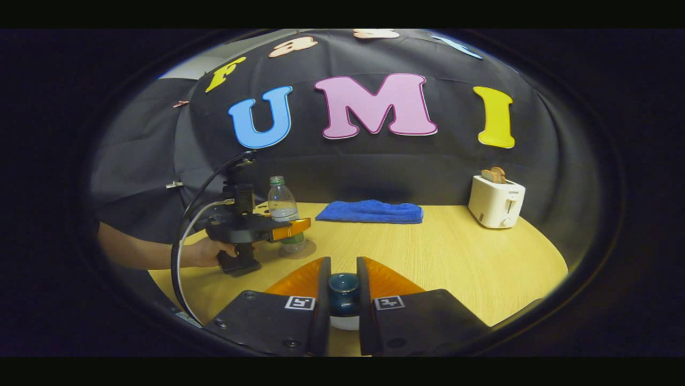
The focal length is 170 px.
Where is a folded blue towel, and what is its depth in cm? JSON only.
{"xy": [370, 212], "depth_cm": 58.1}
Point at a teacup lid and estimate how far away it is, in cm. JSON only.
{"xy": [343, 287], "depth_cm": 9.6}
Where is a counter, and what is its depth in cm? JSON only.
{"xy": [455, 257], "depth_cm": 31.5}
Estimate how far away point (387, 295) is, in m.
0.078
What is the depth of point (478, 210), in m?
0.445
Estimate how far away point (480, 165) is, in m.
0.462
